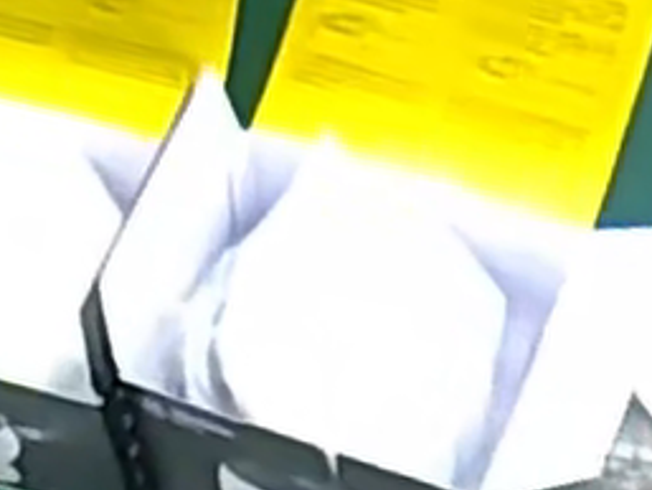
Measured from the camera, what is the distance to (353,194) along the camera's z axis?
2.346 ft

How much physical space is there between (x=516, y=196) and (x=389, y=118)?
0.061m

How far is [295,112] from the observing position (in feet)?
2.397

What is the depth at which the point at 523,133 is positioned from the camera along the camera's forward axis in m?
0.711

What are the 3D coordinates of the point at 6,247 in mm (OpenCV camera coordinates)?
(-137, 1, 754)

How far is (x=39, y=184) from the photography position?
756mm

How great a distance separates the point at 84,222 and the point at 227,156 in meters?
0.081

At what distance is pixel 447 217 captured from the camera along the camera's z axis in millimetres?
721

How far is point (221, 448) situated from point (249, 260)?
7.6cm

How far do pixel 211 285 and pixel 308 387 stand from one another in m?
0.057

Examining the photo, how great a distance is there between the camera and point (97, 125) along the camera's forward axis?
0.762 m

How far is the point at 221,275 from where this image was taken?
72.9 cm

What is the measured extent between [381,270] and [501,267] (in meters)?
0.047

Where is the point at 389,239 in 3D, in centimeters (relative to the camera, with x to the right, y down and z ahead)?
(2.5, -0.2, 72.1)

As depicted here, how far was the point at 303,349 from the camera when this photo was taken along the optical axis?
2.354 feet

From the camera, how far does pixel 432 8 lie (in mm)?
721

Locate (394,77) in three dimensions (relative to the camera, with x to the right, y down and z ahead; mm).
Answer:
(28, -68, 723)

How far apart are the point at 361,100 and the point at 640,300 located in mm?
143
